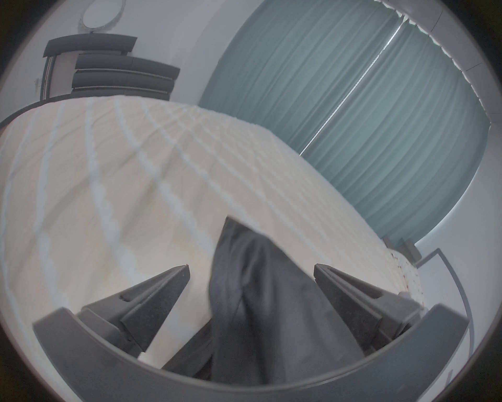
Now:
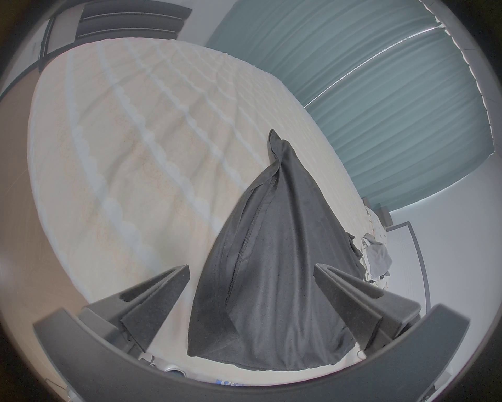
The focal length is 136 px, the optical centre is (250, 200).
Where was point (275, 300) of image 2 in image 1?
out of view
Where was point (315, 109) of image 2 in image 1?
[312, 153]
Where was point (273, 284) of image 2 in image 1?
out of view
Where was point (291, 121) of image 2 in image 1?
[281, 179]
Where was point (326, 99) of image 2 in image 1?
[321, 140]
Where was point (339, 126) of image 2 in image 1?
[341, 166]
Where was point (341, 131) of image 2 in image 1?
[344, 171]
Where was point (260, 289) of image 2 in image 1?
out of view
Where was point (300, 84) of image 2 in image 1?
[292, 131]
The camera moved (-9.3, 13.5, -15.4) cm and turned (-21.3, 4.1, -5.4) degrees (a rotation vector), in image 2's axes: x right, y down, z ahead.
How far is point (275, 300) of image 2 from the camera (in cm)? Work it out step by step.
Same point in image 1: out of view, so can't triangulate
Depth ≈ 15.6 cm
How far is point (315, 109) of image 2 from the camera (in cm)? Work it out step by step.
Same point in image 1: (312, 153)
Lens distortion: too large to triangulate
Depth ≈ 120.7 cm
